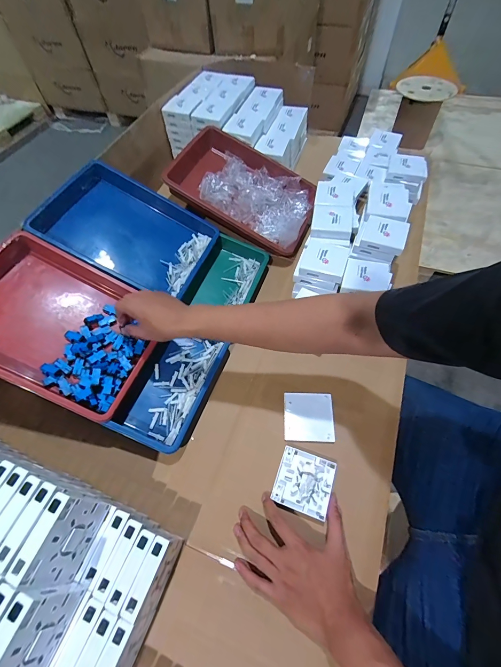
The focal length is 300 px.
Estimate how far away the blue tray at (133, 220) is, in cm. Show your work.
Edges: (54, 193), (199, 274)
Actual span ≈ 35.9 cm
Span in the image = sqrt((199 - 54)^2 + (274 - 193)^2) = 166 px
Distance from the camera = focal length * actual span / span in the image = 300 * 35.9 / 166 = 64.9 cm
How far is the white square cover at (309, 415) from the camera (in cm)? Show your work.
Edges: (284, 418), (334, 418)
Actual span ≈ 9.0 cm
Span in the image = 334 - 284 = 50 px
Distance from the camera = focal length * actual span / span in the image = 300 * 9.0 / 50 = 54.0 cm
